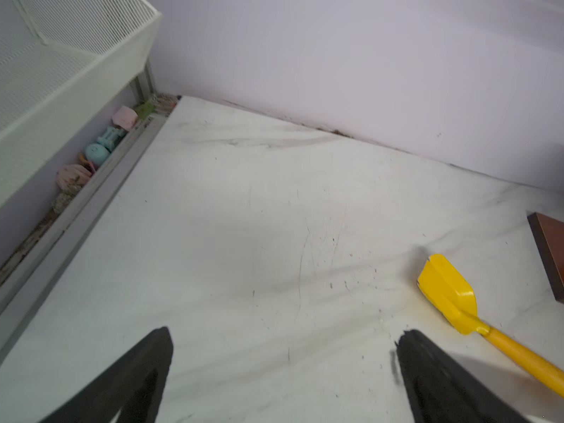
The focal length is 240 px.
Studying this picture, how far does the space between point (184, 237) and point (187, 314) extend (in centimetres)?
8.7

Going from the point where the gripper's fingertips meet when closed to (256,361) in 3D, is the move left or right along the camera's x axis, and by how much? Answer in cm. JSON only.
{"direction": "left", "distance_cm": 2.9}

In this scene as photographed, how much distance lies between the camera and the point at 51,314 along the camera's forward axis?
24.2 cm

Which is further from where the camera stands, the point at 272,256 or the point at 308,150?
the point at 308,150

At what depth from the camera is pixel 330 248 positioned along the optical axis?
0.326 metres

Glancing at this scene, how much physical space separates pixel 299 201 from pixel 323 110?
0.183m

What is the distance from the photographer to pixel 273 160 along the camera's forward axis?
1.293 ft

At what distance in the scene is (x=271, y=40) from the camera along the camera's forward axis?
360mm

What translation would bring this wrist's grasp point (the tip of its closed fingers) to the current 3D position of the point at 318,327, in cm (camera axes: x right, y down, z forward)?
(3.9, 7.5, 17.5)

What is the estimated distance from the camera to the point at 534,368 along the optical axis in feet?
0.868

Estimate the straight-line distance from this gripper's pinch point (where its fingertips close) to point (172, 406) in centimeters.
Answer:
19.6

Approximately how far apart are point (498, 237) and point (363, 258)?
257 millimetres

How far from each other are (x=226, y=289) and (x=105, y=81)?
21.3 centimetres

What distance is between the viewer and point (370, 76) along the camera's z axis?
1.215ft

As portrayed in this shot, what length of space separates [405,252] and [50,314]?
42.0cm

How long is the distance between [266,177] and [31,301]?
296 mm

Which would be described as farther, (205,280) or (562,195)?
(562,195)

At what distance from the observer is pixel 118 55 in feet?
0.592

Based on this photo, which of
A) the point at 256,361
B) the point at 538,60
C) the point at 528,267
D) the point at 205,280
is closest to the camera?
the point at 256,361

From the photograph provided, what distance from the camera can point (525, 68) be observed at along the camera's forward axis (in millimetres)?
313

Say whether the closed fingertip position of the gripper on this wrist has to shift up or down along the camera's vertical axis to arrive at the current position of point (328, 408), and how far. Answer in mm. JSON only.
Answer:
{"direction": "down", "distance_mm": 131}

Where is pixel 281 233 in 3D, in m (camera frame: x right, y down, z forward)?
(0.000, 0.029, 0.327)

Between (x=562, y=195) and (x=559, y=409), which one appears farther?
(x=562, y=195)

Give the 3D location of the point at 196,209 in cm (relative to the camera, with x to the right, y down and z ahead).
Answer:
(-11.6, -0.2, 32.6)

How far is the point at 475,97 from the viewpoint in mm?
355

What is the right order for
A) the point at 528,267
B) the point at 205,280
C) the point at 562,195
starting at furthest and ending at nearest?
the point at 562,195 > the point at 528,267 > the point at 205,280

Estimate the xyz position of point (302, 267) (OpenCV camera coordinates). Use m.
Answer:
(0.026, 0.067, 0.306)
